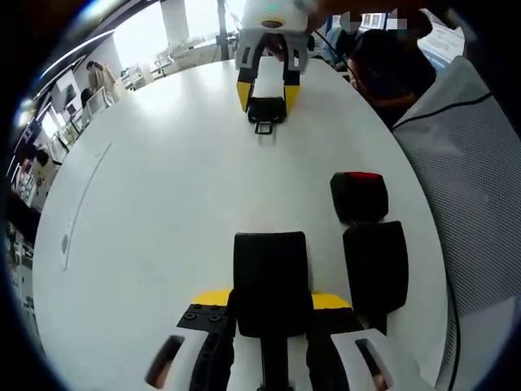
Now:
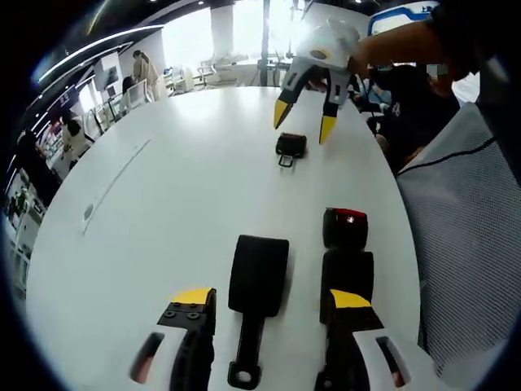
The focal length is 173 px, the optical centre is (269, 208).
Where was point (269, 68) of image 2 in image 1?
[230, 41]
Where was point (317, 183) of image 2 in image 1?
[309, 146]
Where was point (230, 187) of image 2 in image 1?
[207, 170]
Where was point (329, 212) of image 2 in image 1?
[340, 177]
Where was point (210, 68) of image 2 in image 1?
[167, 59]
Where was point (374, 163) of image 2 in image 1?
[365, 117]
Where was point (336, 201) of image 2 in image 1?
[338, 163]
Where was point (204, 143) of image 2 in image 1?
[169, 129]
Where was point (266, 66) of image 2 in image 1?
[226, 40]
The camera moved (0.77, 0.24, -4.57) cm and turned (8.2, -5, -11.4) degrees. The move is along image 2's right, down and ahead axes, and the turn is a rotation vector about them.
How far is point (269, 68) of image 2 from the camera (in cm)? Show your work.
In image 1: (230, 41)
Lens distortion: too large to triangulate
Depth by eye ≈ 63.3 cm
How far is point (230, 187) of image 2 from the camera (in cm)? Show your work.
In image 1: (207, 170)
Lens distortion: small
Without the rotation = (207, 170) rotated by (-8.2, 5, 11.4) degrees = (231, 186)
Disparity in x = 231 − 230 = 1 px, too small to triangulate
Depth by eye ≈ 23.9 cm
